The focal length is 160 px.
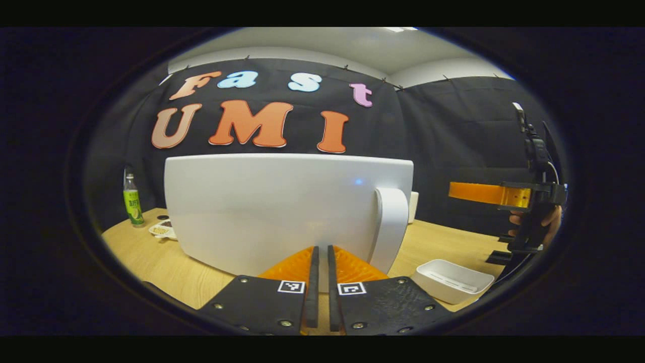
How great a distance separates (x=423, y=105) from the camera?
0.748 m

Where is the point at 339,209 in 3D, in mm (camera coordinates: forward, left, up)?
(138, -15, -25)

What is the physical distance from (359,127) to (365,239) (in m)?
0.753

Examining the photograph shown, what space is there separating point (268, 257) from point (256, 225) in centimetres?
4.4

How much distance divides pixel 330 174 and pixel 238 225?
106 mm

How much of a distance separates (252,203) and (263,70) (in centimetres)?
98.8

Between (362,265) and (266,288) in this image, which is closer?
(266,288)

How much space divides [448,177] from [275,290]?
91.5cm

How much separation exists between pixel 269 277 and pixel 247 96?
0.894m

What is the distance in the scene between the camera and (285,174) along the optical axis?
0.435ft

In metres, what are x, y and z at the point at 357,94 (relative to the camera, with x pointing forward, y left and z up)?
(0.774, -0.197, 0.591)

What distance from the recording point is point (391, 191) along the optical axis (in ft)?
0.439

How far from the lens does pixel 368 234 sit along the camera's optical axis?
0.142 metres

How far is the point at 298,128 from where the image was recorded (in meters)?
0.755

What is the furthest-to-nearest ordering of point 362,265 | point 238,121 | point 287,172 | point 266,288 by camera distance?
1. point 238,121
2. point 287,172
3. point 362,265
4. point 266,288

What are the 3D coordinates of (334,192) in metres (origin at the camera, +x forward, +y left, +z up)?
(0.136, -0.010, -0.007)

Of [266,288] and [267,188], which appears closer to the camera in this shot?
[266,288]

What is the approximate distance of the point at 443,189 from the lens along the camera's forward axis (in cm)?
65.6

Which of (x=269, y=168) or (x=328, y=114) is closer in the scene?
(x=269, y=168)

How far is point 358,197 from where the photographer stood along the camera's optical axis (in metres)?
0.137

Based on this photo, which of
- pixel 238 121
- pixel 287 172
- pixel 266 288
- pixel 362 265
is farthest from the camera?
pixel 238 121

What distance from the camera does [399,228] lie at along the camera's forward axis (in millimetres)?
125

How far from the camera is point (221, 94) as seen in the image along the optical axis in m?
0.587
